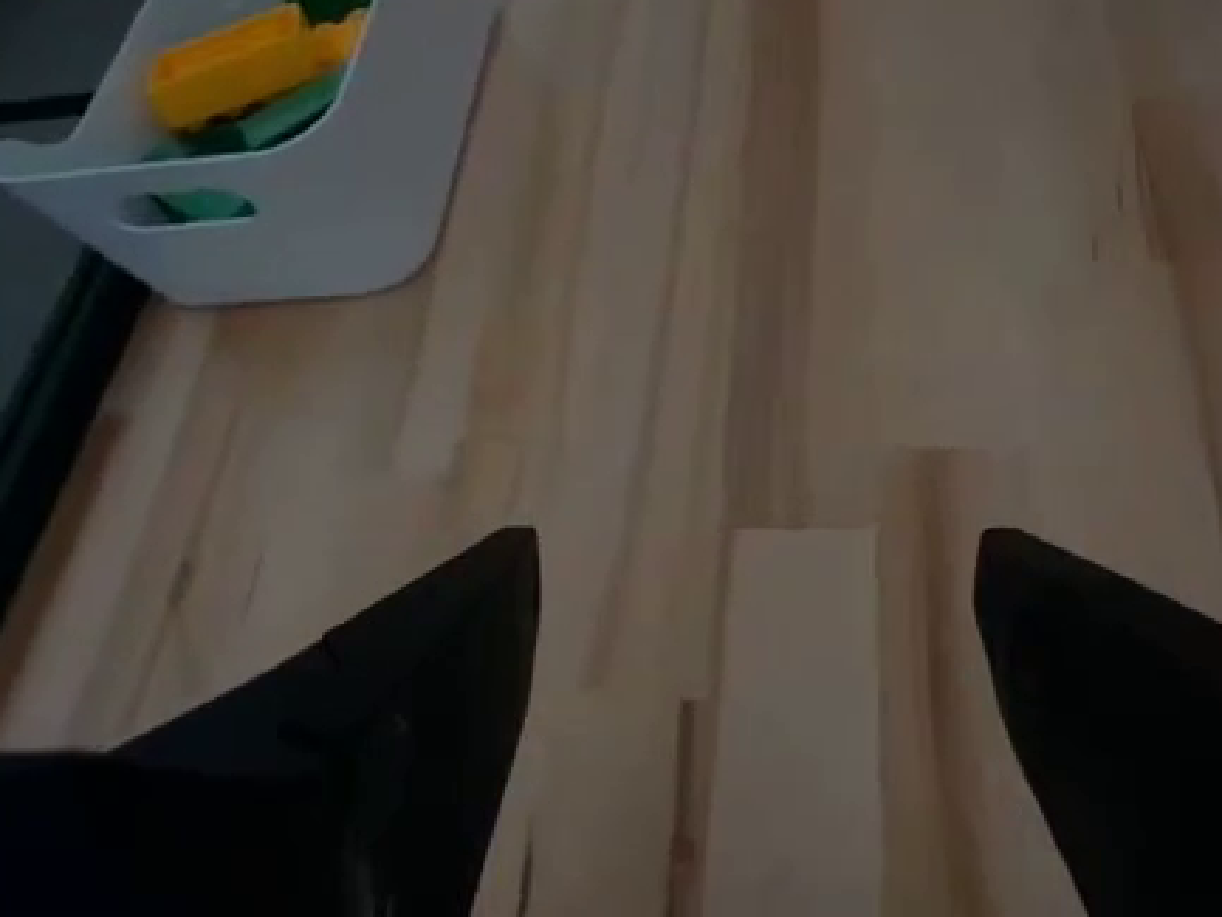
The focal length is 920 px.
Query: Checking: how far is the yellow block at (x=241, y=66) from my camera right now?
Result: about 14.3 inches
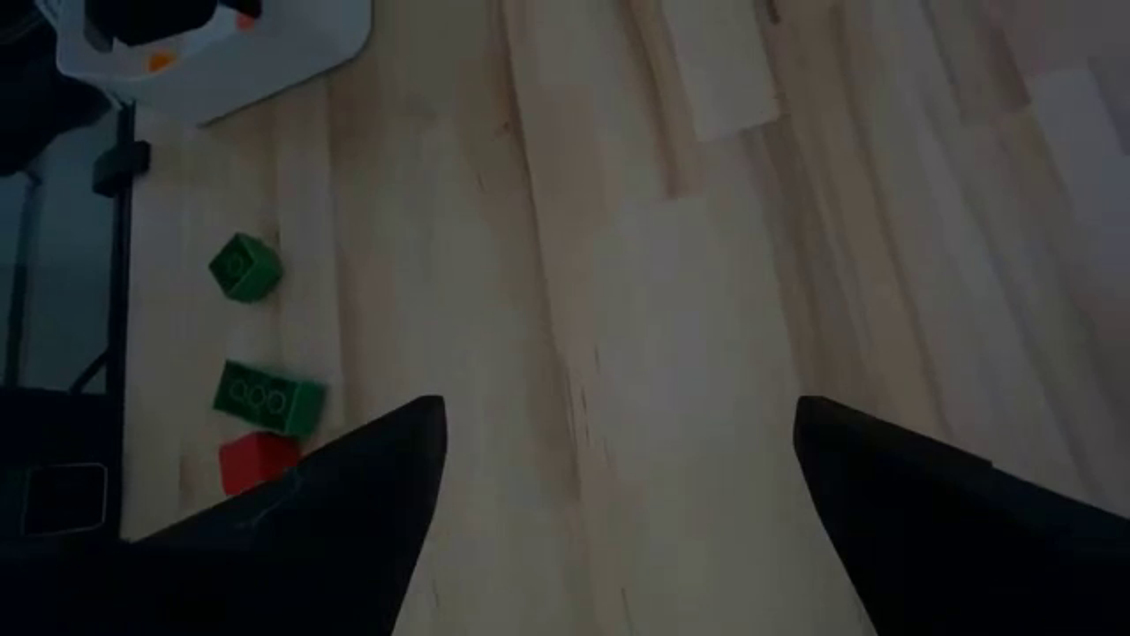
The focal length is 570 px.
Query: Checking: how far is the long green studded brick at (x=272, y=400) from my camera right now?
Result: about 13.0 inches
